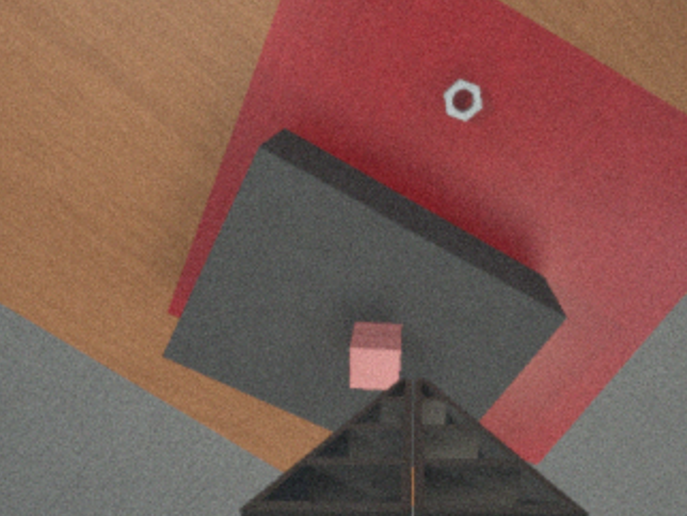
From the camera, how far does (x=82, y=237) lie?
18.04 inches

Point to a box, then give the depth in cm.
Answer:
[342, 271], 35.7 cm

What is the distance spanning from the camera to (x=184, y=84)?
390 millimetres

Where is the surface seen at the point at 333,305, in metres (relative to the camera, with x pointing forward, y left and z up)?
(0.370, 0.004, -0.037)

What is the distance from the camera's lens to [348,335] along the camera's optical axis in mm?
379

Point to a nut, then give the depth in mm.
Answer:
(474,99), 350 mm

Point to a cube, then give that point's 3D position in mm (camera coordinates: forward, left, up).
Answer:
(374, 355), at (340, -24, -69)

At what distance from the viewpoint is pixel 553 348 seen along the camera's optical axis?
1.452 feet

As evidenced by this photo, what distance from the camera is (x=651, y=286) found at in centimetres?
40.4

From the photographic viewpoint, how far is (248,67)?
0.378m

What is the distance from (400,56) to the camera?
0.358 metres

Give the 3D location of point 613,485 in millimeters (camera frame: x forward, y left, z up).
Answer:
(1468, -880, -739)

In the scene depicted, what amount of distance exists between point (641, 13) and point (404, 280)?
0.838 feet

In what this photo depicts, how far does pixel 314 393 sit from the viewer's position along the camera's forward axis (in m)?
0.406
